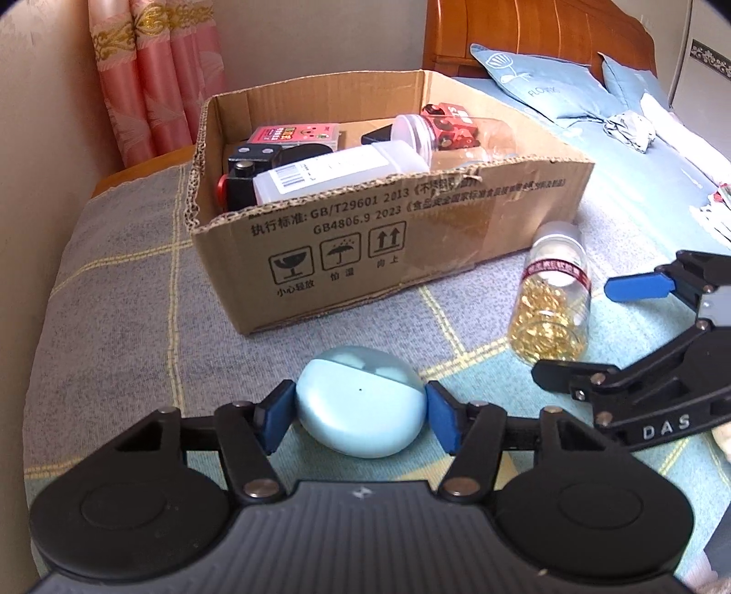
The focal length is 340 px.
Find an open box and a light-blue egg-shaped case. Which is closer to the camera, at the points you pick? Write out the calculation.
Open box: at (388, 246), depth ~ 16.9 cm
Light-blue egg-shaped case: at (358, 402), depth ~ 13.0 cm
Comparison: 13.0 < 16.9
Closer: light-blue egg-shaped case
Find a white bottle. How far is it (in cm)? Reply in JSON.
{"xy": [338, 176], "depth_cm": 14.8}
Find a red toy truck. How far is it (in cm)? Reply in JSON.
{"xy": [450, 123], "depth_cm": 27.3}
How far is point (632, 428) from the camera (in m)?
0.09
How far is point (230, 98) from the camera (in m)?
0.27
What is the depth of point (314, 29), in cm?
85.0
